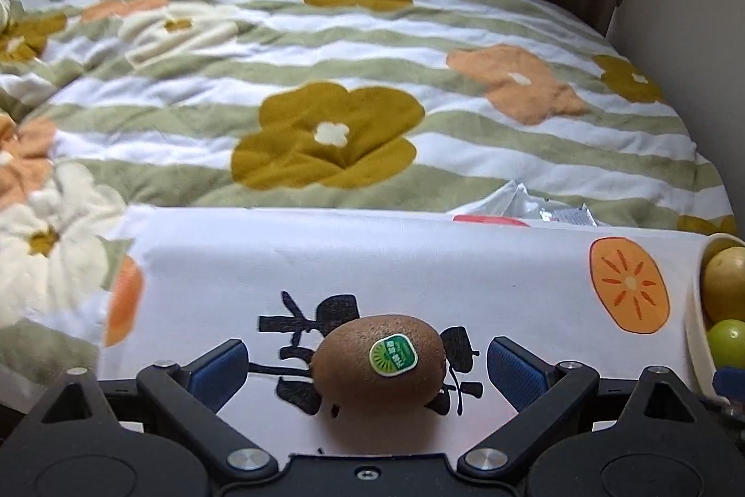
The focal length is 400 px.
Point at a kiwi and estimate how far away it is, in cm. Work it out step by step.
Location: (385, 363)
Edge pixels: (310, 364), (445, 364)
Size in the image = 445 - 310 = 135 px
Physical size ≈ 6.5 cm
Depth = focal length · physical size / size in the image = 400 · 6.5 / 135 = 19.3 cm
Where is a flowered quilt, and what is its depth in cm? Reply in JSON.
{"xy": [271, 85], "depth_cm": 63.1}
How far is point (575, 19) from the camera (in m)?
1.00
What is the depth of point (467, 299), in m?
0.24
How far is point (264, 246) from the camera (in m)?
0.24
